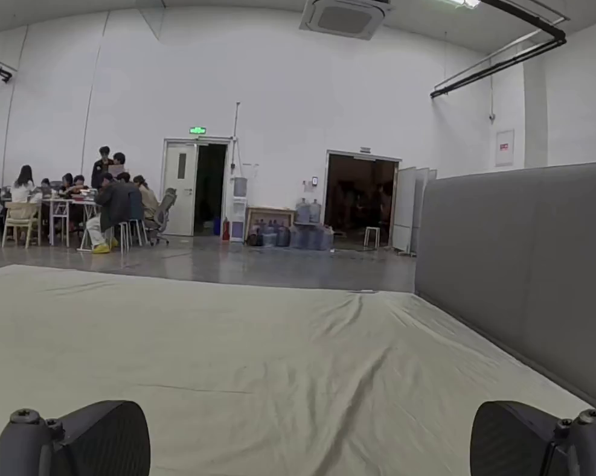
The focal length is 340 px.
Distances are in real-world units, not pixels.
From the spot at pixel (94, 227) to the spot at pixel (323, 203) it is 458 centimeters.
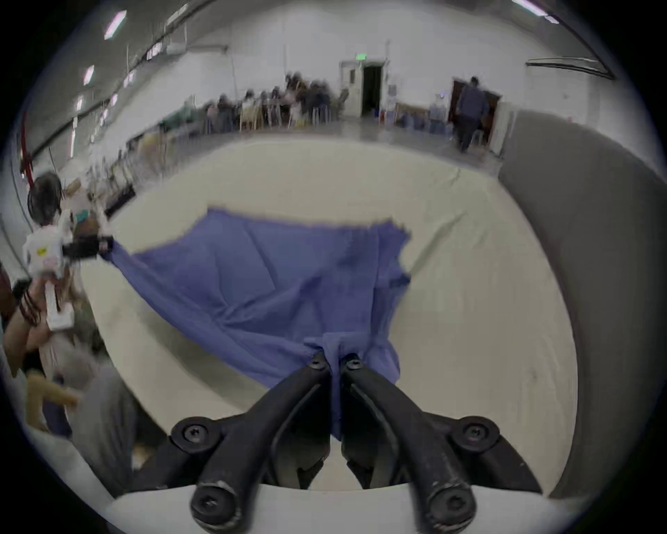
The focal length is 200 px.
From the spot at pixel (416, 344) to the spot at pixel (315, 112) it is 530 centimeters.
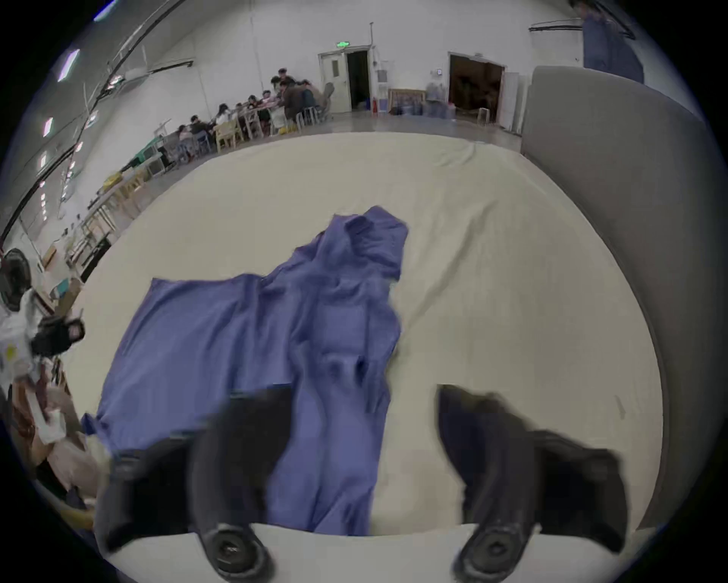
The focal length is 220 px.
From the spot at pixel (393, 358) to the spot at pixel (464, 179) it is 52 centimeters.
